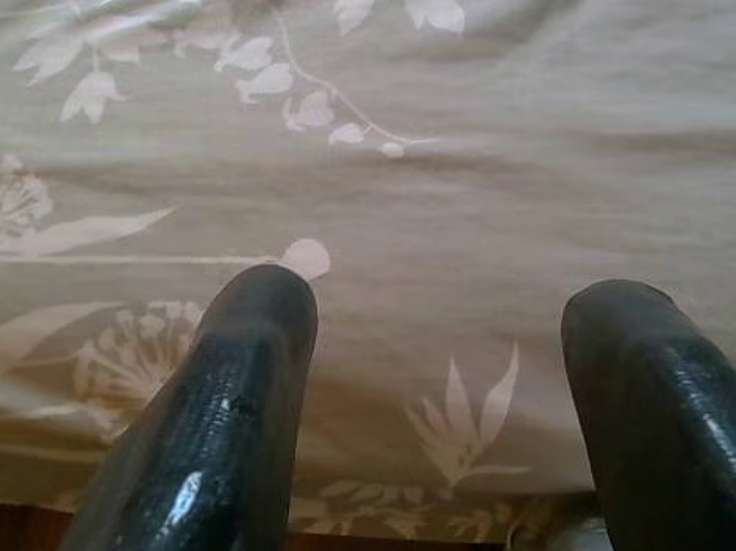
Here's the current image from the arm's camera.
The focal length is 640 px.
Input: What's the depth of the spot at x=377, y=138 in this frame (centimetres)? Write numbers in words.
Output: twenty-nine centimetres
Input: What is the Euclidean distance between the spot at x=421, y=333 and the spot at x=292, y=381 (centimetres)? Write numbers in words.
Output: eighteen centimetres
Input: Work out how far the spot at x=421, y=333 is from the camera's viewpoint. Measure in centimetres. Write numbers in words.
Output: twenty-six centimetres
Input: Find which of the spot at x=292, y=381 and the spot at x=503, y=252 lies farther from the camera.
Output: the spot at x=503, y=252
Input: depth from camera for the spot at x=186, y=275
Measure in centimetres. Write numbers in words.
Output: twenty-eight centimetres
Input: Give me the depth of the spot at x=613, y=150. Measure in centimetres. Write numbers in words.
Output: twenty-eight centimetres
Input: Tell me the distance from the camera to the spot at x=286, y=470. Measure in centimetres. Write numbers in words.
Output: eight centimetres
